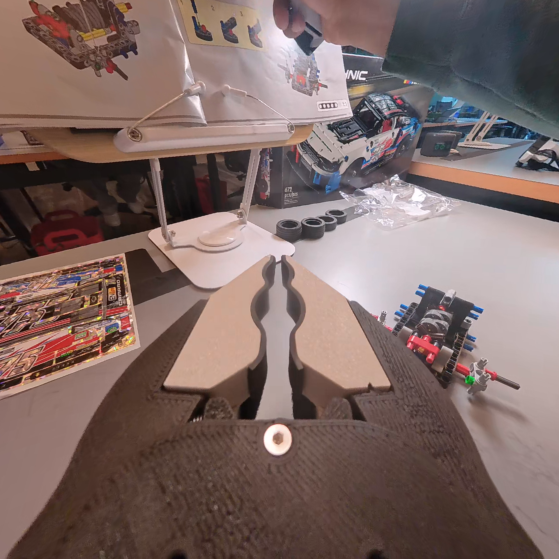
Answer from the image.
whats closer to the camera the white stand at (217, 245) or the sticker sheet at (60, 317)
The sticker sheet
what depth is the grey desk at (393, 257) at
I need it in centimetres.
36.4 centimetres
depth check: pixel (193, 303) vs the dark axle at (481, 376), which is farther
Pixel (193, 303)
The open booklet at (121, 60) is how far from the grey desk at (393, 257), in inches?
15.0 inches
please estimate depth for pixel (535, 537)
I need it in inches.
5.0 inches
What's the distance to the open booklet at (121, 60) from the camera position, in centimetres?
19.4 centimetres
